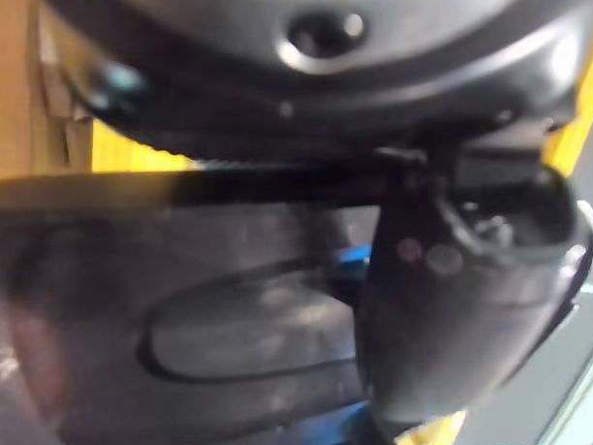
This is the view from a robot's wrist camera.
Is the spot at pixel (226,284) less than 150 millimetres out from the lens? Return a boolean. True
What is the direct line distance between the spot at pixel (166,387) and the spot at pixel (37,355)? About 37 millimetres
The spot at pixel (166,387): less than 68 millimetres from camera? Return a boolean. False
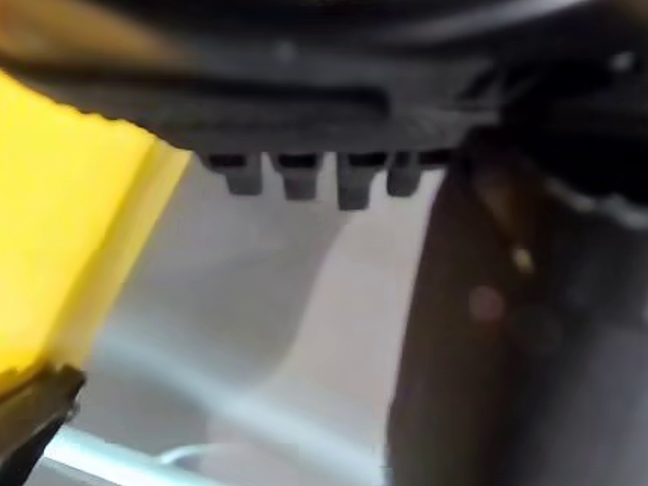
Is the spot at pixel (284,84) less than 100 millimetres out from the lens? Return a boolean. True
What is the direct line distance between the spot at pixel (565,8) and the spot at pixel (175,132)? About 52 millimetres
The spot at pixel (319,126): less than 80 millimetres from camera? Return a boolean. True
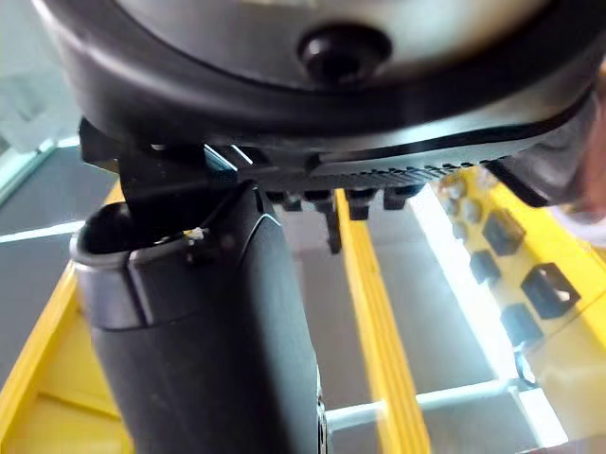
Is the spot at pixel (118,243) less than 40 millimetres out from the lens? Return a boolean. False
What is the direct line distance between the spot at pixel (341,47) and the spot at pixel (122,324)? About 63 millimetres
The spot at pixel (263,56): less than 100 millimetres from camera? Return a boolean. True
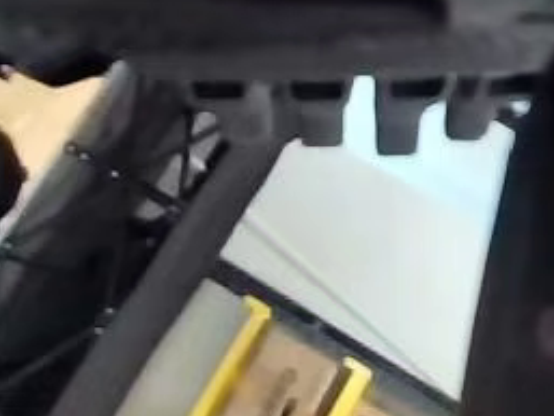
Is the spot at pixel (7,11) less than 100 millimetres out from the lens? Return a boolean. True
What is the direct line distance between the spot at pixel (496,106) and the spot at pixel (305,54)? About 38 millimetres
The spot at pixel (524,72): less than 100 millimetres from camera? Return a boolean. True
